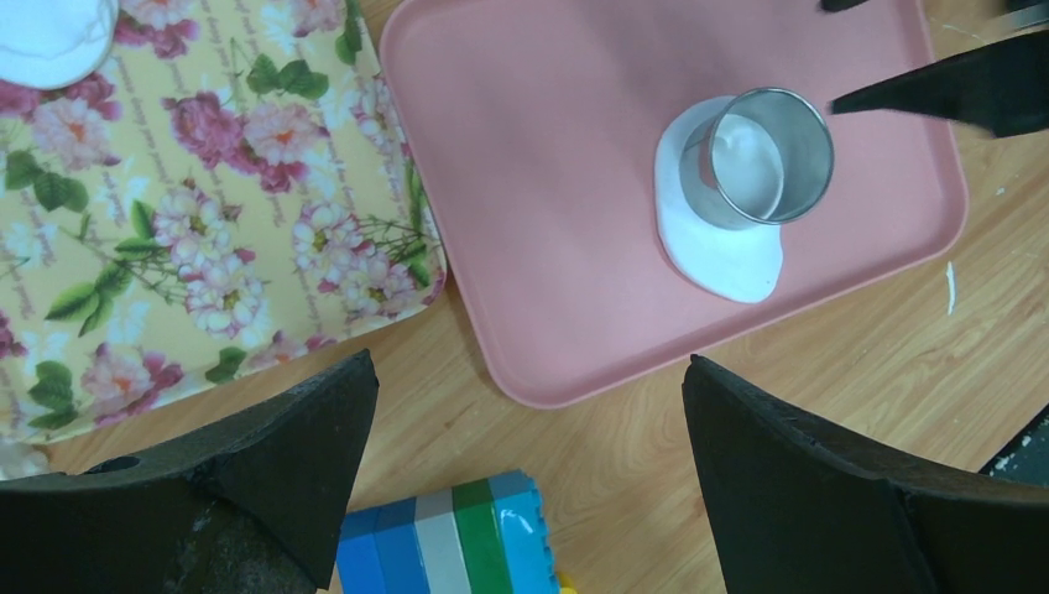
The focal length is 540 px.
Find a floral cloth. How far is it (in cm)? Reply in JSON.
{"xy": [220, 241], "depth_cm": 26.1}
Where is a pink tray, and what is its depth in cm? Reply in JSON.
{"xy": [544, 86], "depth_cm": 28.5}
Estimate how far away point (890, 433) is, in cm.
33.4
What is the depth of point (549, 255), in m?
0.290
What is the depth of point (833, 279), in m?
0.320
